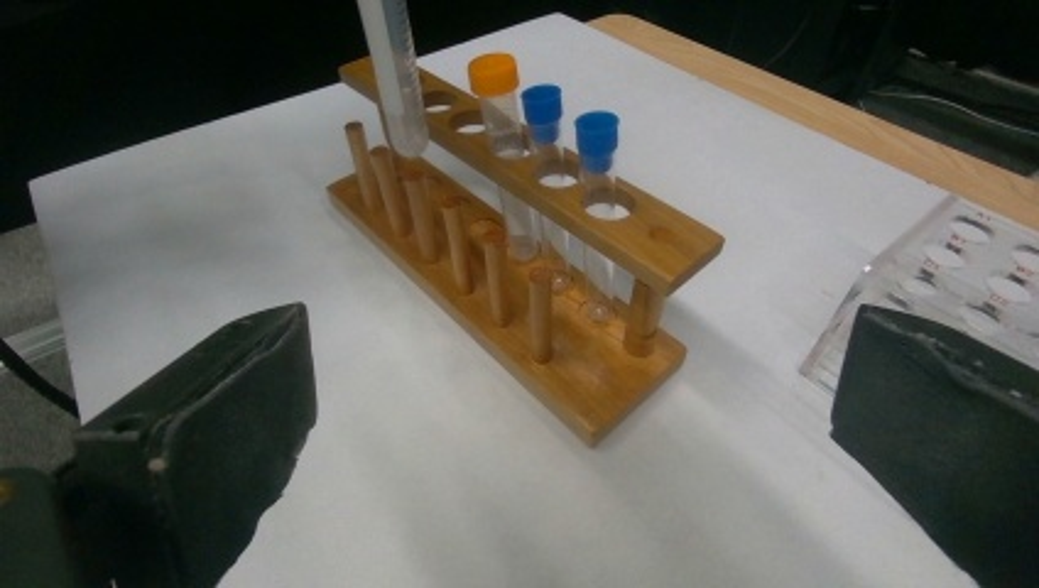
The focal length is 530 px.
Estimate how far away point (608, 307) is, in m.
0.27
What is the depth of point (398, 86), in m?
0.20
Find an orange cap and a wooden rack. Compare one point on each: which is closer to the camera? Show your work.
Orange cap: pixel (491, 67), depth: about 21.9 cm
Wooden rack: pixel (589, 366), depth: about 25.1 cm
Depths: 21.9 < 25.1
Answer: orange cap
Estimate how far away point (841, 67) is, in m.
1.45
